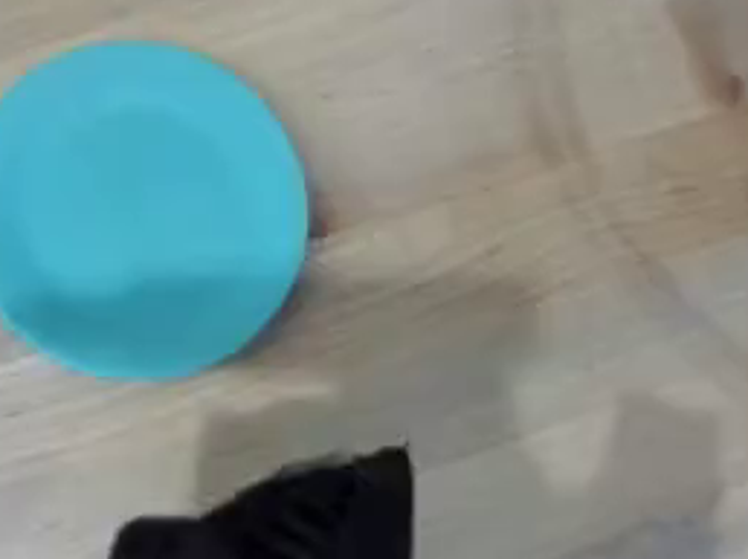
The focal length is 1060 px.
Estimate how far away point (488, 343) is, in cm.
38.6
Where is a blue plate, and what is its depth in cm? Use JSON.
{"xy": [134, 175], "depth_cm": 36.2}
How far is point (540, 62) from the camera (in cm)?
38.8
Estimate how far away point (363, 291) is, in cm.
37.9
